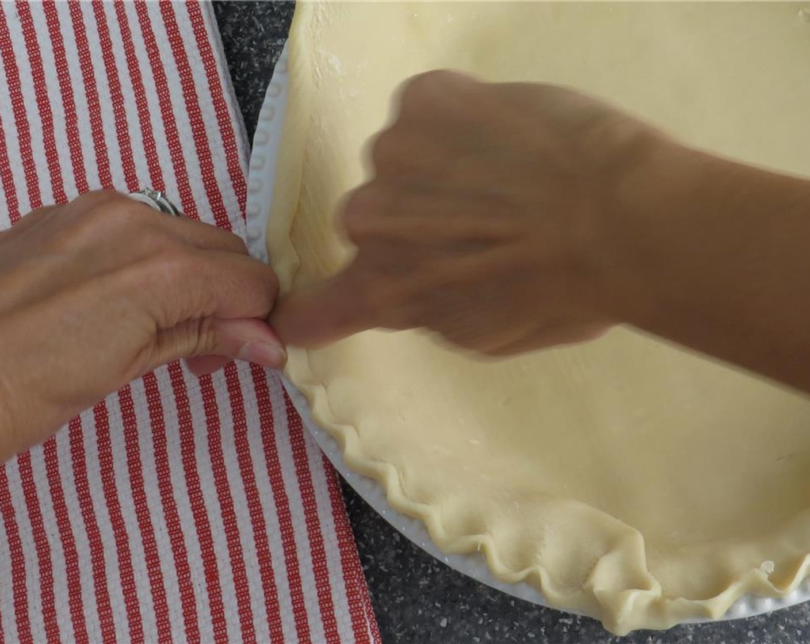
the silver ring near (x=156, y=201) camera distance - 38.0 centimeters.
